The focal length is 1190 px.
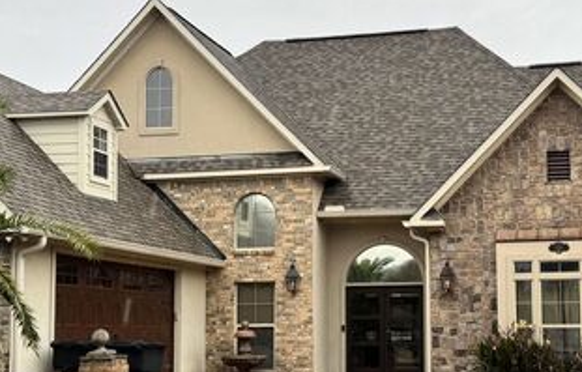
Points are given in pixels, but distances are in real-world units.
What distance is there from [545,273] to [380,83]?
25.5 ft

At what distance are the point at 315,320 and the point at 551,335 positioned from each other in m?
4.56

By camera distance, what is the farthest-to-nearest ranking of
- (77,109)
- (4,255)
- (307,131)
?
(307,131), (77,109), (4,255)

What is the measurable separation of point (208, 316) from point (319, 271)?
2.38m

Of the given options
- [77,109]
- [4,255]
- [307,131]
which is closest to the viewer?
[4,255]

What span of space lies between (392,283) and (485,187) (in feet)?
10.2

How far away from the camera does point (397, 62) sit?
93.0 feet

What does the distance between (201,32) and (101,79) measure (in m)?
2.33

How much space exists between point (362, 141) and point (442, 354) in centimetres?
550

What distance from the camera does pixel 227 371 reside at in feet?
77.1

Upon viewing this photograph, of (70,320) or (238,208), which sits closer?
(70,320)

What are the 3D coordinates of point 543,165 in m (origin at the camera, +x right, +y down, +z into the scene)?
(4.71, -0.38, 22.07)

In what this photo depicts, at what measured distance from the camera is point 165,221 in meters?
23.0

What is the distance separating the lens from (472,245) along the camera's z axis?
2230 cm

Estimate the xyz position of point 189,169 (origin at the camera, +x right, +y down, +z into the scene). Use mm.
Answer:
(-2050, -346, 24118)

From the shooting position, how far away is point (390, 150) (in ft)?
83.1

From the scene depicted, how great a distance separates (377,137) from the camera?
25883 mm

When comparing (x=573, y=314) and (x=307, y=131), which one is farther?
(x=307, y=131)

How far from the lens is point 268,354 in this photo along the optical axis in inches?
925

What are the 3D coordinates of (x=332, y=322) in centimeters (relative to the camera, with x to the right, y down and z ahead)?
(84, 278, 2443)

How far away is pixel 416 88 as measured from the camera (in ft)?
89.4

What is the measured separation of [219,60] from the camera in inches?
965
